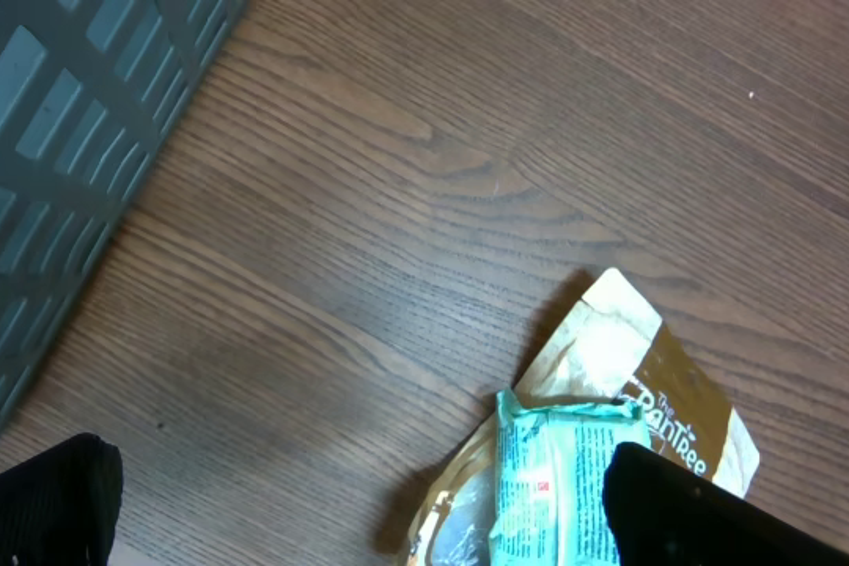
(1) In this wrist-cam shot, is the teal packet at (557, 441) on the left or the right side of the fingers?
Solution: Right.
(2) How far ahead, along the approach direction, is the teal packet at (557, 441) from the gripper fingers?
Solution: About 0.120 meters.
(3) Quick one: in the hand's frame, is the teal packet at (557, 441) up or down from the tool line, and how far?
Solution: 0.107 meters down.
